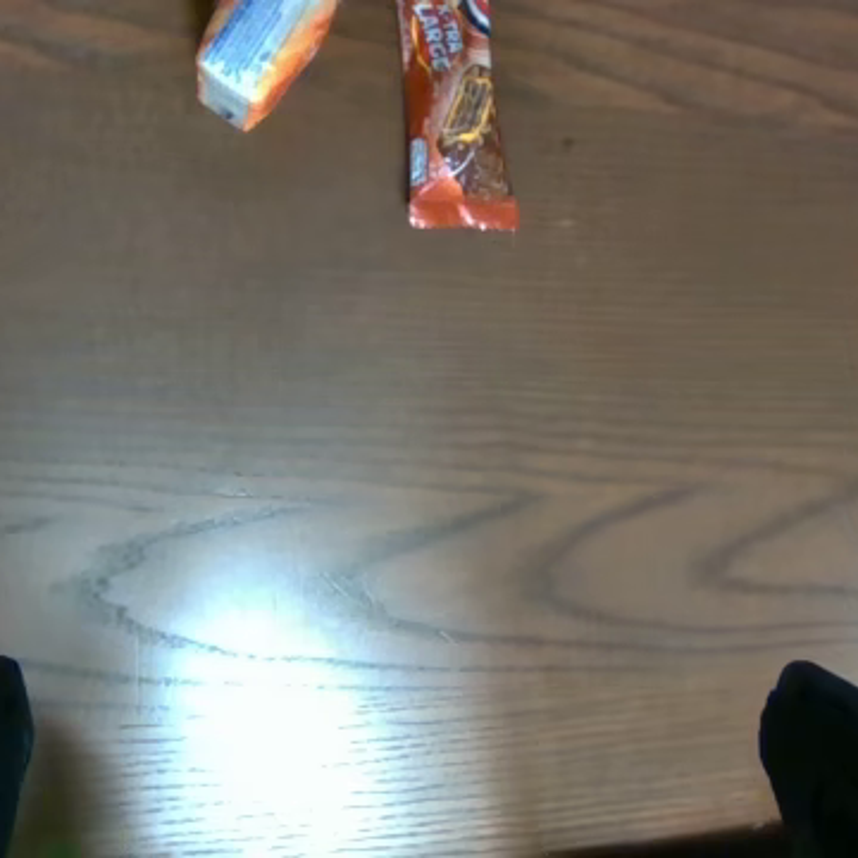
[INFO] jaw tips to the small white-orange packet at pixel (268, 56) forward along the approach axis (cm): 22.5
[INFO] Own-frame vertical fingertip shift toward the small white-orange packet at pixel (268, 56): up
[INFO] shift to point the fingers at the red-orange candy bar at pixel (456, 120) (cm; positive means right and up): 2.5, 4.8
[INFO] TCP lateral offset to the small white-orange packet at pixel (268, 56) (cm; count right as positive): -4.3
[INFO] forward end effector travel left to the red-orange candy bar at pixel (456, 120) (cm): 26.1
